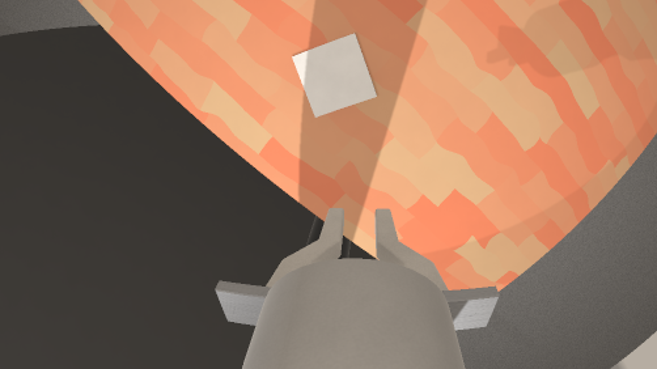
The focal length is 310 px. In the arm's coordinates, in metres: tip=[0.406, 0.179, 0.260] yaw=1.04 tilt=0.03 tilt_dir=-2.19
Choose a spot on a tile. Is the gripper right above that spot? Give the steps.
Tile: at (334, 75)
Where the gripper would land: (369, 109)
Gap right in the image: about -0.050 m
Gap up in the image: about 0.050 m
Image right, in the arm's axes = (cos(yaw), sin(yaw)) = (cos(1.04), sin(1.04)) = (0.506, 0.862)
Image up, in the arm's axes = (-sin(yaw), cos(yaw)) = (-0.862, 0.506)
Move = gap right * image right + gap up * image up = -0.050 * (0.506, 0.862) + 0.050 * (-0.862, 0.506) = (-0.068, -0.018) m
Target = tip + move = (0.406, 0.179) + (-0.068, -0.018) = (0.338, 0.161) m
Distance to move = sqrt((-0.068)^2 + (-0.018)^2) = 0.070 m
Lined up (within 0.02 m)? 0.070 >= 0.02, so no
